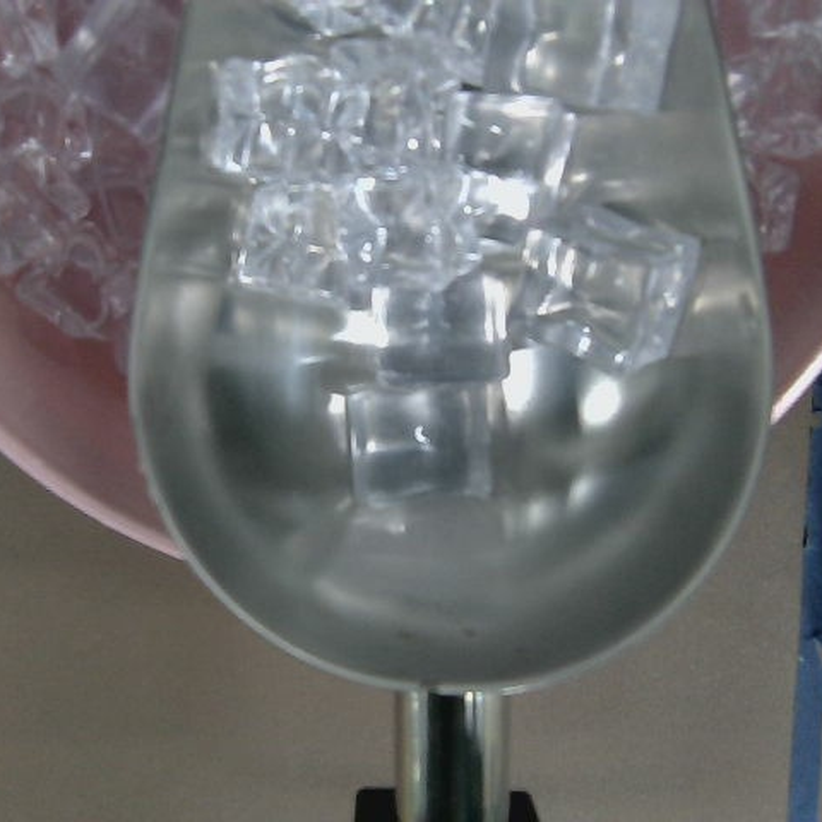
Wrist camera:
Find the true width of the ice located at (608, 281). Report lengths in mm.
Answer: about 27mm
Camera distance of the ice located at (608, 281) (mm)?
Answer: about 137mm
